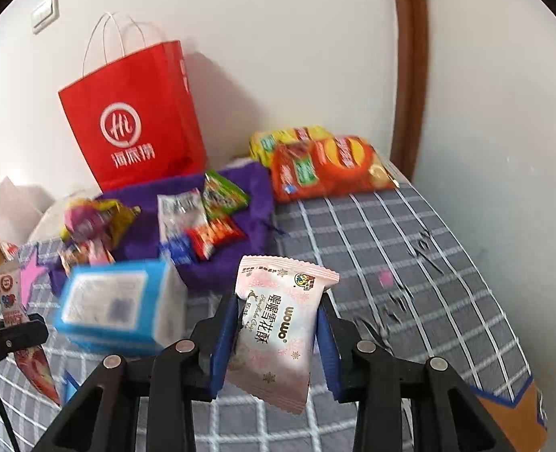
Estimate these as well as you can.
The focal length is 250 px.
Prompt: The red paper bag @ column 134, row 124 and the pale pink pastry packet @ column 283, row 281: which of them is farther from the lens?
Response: The red paper bag is farther.

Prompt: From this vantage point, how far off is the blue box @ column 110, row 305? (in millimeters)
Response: 194 millimeters, roughly.

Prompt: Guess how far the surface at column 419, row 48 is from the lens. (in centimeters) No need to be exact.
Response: 37 centimeters from the camera.

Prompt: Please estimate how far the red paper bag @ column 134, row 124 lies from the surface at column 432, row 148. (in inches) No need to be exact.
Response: Just about 24 inches.

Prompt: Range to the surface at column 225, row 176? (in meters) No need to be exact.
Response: Estimated at 0.40 meters.

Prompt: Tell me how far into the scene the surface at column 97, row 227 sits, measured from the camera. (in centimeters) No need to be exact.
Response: The surface at column 97, row 227 sits about 29 centimeters away.

